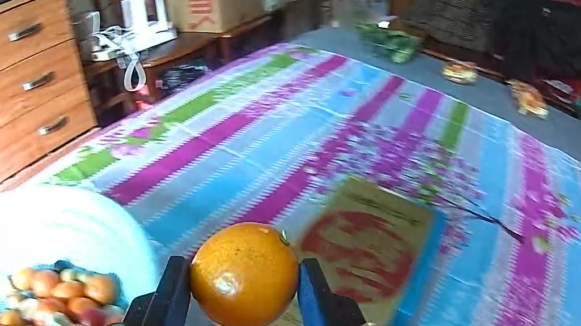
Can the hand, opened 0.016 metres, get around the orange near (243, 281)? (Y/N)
N

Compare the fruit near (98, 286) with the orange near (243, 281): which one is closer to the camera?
the orange

